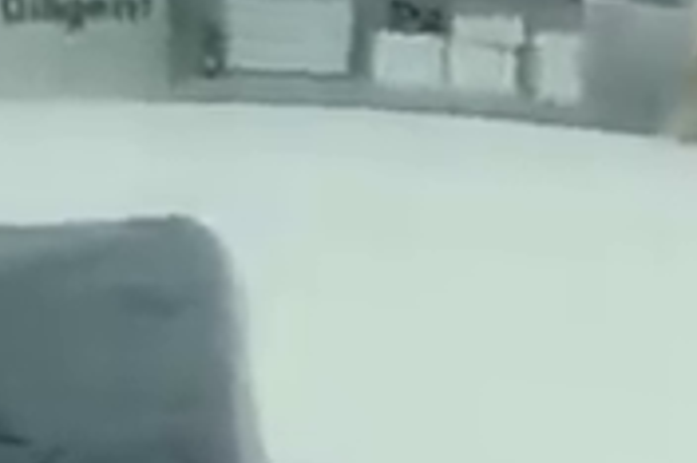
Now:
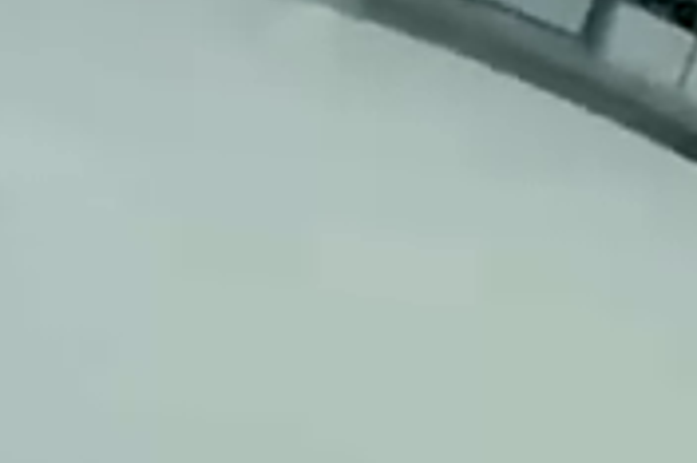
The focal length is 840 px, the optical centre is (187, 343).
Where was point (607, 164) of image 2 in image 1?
[384, 130]
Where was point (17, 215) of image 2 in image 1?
[98, 194]
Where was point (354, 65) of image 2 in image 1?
[200, 124]
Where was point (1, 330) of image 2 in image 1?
[132, 215]
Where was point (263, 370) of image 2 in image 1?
[242, 207]
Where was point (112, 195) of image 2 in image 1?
[131, 183]
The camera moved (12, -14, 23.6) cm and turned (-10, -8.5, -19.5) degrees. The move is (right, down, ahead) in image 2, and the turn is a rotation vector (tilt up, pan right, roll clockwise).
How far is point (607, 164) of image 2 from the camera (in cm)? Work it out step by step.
Match in image 1: (384, 130)
Lens distortion: too large to triangulate
Depth by eye: about 56.8 cm
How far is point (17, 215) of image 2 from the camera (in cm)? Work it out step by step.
Match in image 1: (98, 194)
Lens distortion: small
Without the rotation = (98, 194) rotated by (10, 8.5, 19.5) degrees = (303, 38)
Disparity in x = 303 - 17 = 286 px
Pixels from centre = 303 - 187 = 116 px
Depth = (focal length * move right - pixels from centre * move ahead) / disparity = (840 * 12 - 116 * 23.6) / 286 = (10080 - 2737.6) / 286 = 7342.4 / 286 = 25.7 cm
